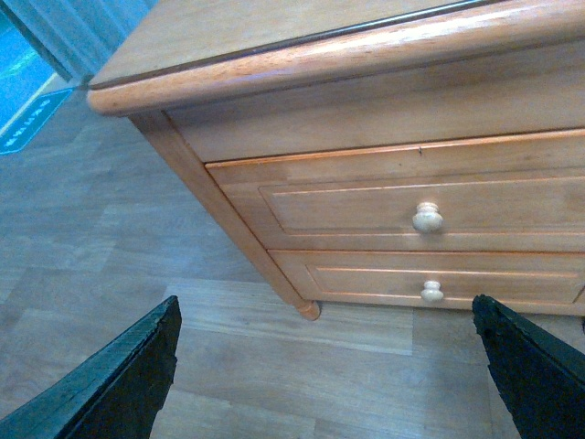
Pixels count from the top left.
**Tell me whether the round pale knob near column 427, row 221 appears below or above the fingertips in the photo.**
Above.

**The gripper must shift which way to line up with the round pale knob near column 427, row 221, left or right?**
Right.

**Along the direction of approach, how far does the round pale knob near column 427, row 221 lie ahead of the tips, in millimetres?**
About 184 millimeters.

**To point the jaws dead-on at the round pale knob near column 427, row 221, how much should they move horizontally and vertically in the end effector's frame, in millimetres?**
102 millimeters to the right; 78 millimeters down.

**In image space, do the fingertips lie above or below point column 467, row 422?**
Above.

